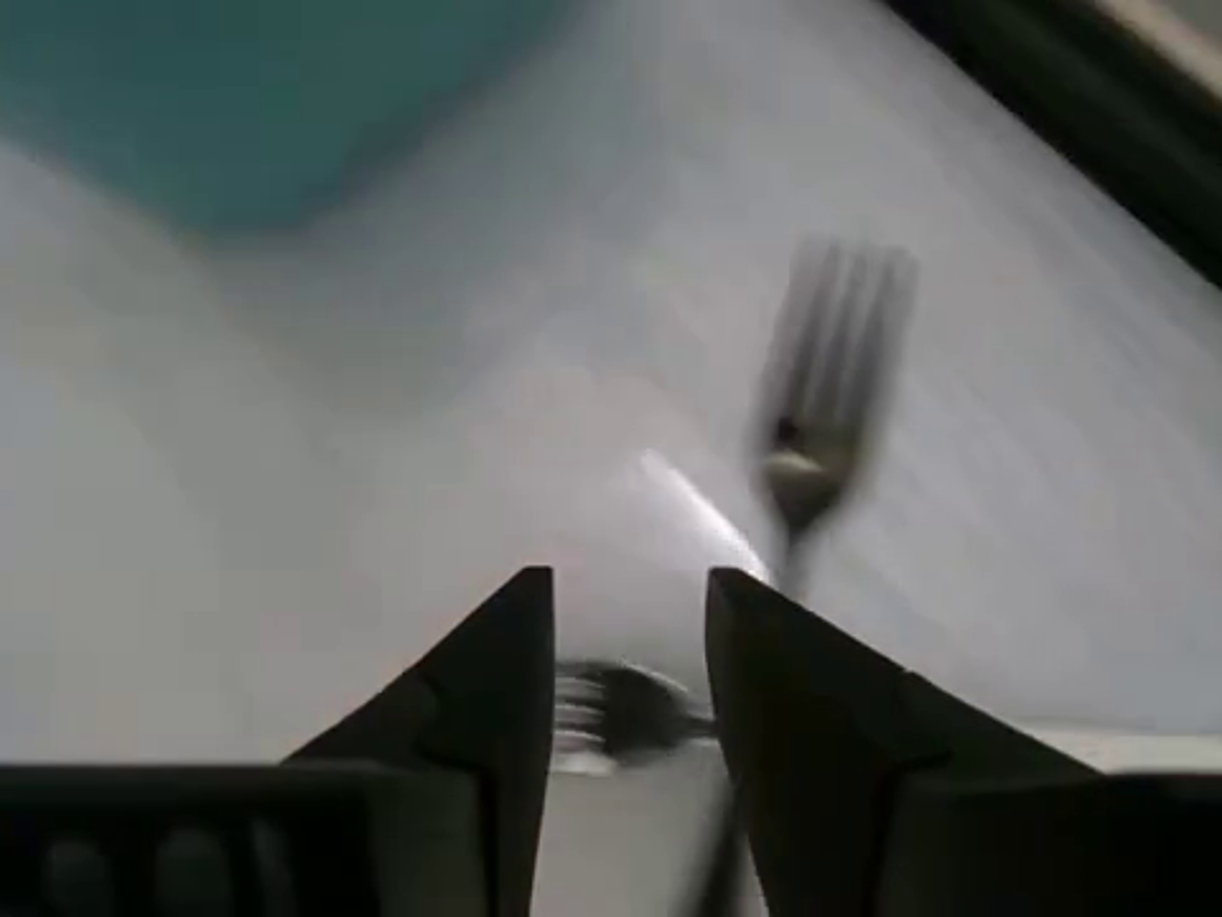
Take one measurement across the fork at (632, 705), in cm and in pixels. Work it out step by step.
Physical size ~ 2.1 cm
Edge pixels: (632, 666), (632, 765)
Size in the image = 765 - 666 = 99 px
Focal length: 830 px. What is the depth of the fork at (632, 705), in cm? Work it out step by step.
Depth = focal length * physical size / size in the image = 830 * 2.1 / 99 = 17.6 cm
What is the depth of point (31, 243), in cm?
22.9
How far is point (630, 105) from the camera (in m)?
0.215
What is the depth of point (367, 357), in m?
0.208
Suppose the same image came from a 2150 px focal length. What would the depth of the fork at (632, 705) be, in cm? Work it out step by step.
Depth = focal length * physical size / size in the image = 2150 * 2.1 / 99 = 45.6 cm
